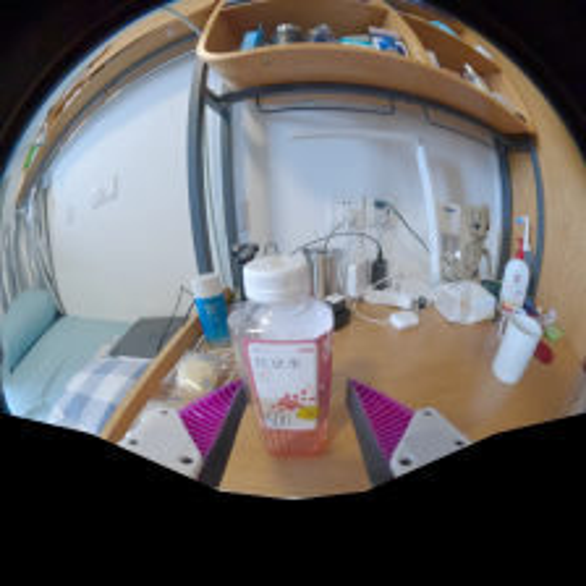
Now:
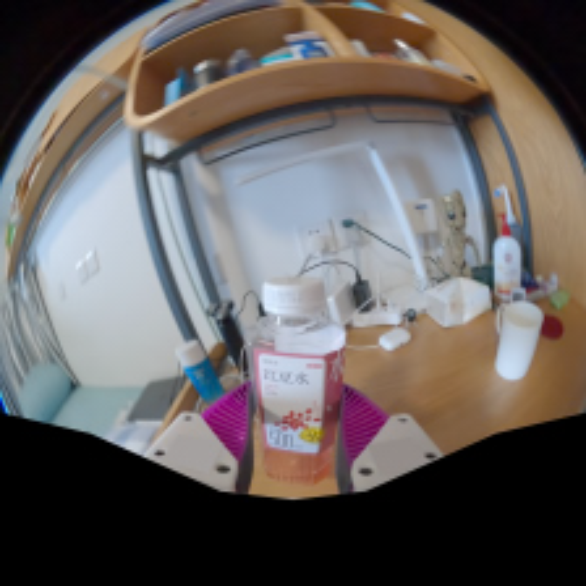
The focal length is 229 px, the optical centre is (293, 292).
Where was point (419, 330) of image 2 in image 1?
[426, 319]
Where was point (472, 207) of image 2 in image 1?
[493, 225]
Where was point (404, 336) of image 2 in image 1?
[413, 319]
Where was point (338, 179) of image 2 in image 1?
[381, 161]
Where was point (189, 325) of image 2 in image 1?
[209, 260]
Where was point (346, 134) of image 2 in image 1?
[397, 125]
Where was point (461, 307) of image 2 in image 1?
[468, 308]
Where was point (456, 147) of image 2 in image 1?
[492, 169]
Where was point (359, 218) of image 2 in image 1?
[392, 202]
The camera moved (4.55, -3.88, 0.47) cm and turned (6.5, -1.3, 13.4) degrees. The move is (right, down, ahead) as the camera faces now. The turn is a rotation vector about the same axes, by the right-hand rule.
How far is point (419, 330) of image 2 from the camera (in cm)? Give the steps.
Match in image 1: (426, 319)
Lens distortion: too large to triangulate
Depth by eye: about 38.8 cm
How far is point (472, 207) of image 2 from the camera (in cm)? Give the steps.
Match in image 1: (493, 225)
Lens distortion: too large to triangulate
Depth by eye: about 49.3 cm
